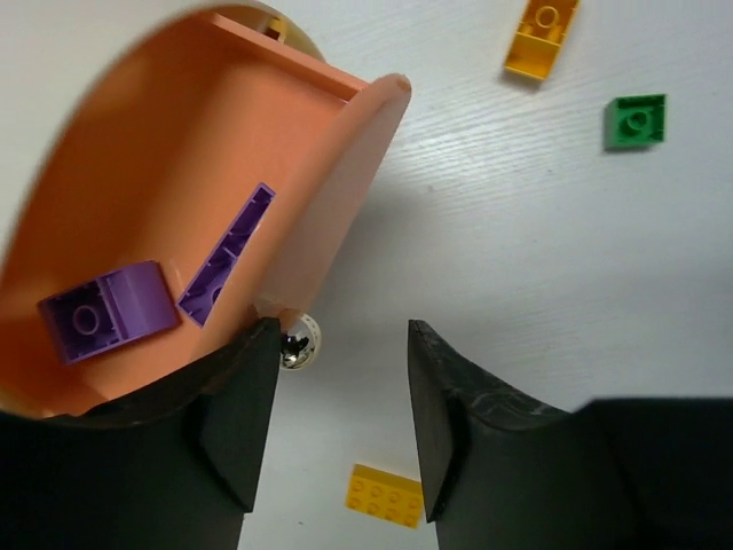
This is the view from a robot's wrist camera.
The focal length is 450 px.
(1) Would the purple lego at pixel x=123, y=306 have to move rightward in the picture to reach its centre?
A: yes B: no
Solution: A
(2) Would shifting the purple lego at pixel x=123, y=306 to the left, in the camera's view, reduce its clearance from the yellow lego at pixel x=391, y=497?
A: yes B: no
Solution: B
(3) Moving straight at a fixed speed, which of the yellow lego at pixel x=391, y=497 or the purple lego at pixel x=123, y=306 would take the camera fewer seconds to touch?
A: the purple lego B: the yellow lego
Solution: A
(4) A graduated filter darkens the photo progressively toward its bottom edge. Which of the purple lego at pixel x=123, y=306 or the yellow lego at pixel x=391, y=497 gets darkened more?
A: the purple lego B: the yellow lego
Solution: B
